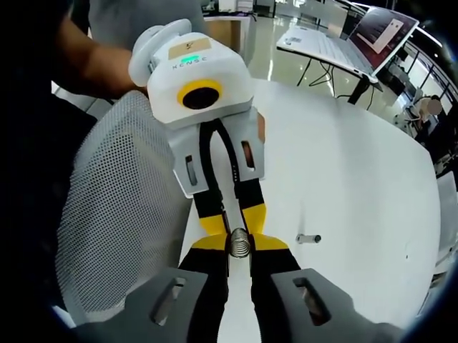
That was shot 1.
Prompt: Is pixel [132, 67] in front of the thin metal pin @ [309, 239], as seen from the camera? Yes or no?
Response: Yes.

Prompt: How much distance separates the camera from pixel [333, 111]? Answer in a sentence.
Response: The depth at pixel [333, 111] is 339 mm.

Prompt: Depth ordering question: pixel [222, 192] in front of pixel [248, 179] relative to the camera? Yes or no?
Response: No.

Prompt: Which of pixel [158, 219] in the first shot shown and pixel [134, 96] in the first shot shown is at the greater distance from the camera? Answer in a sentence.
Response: In terms of distance to the camera, between pixel [158, 219] in the first shot shown and pixel [134, 96] in the first shot shown the larger belongs to pixel [158, 219] in the first shot shown.

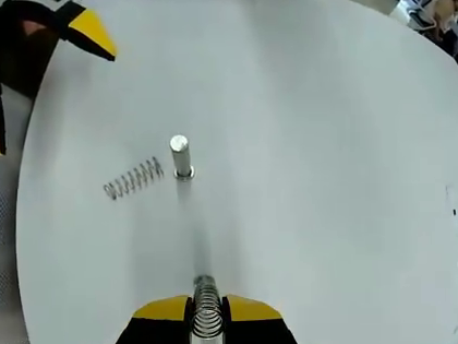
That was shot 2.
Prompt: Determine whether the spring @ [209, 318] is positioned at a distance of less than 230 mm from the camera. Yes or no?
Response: Yes.

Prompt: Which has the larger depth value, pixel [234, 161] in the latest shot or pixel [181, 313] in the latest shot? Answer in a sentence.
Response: Of pixel [234, 161] in the latest shot and pixel [181, 313] in the latest shot, the camera is farther from pixel [234, 161] in the latest shot.

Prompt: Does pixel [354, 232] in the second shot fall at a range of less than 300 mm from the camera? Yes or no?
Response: Yes.

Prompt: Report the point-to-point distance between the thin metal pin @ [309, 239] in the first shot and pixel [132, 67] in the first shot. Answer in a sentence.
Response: A string stretched from the thin metal pin @ [309, 239] in the first shot to pixel [132, 67] in the first shot would measure 257 mm.

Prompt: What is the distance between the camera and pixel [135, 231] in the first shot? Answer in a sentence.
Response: The camera sees pixel [135, 231] in the first shot at a depth of 171 mm.

